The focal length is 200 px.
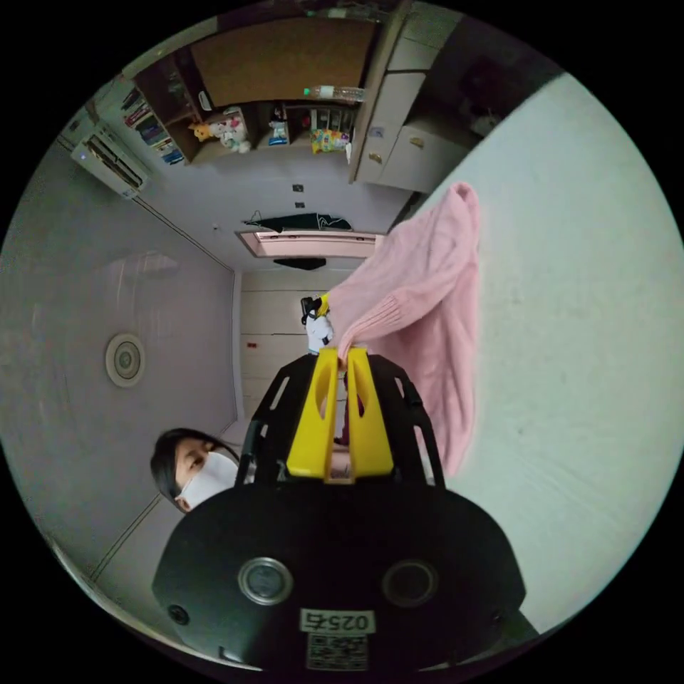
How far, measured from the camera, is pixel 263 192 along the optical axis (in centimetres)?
156.5

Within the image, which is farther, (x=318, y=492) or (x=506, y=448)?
(x=506, y=448)

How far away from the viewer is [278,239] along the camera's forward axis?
3024 millimetres

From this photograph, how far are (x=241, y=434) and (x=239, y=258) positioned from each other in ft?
10.395

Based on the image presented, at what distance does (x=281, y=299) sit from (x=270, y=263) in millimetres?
734

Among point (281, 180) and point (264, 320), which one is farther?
point (264, 320)

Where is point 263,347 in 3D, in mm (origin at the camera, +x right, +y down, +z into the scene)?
(-1601, -74, 3803)

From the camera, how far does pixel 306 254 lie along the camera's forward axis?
10.233 feet

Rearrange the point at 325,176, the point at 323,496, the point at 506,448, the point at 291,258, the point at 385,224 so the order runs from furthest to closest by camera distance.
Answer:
the point at 291,258, the point at 385,224, the point at 325,176, the point at 506,448, the point at 323,496

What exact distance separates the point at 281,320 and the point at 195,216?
7.855ft

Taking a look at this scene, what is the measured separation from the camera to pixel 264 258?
321.0 cm

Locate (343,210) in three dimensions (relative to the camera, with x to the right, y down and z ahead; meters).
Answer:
(-0.001, -1.603, 1.974)

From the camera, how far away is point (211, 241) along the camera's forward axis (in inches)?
93.05

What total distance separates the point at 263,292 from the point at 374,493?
4.153 m

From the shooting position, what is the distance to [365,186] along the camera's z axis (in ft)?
5.085

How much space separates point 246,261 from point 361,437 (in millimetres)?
4015

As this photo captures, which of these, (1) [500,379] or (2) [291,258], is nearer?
(1) [500,379]

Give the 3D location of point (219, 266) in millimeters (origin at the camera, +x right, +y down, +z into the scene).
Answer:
(-2240, -1521, 3021)

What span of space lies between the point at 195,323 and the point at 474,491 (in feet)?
11.267

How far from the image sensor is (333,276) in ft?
12.440

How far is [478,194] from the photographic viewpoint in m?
0.185

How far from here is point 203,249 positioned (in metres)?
2.504

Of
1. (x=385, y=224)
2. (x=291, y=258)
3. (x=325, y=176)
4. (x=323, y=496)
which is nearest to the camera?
(x=323, y=496)
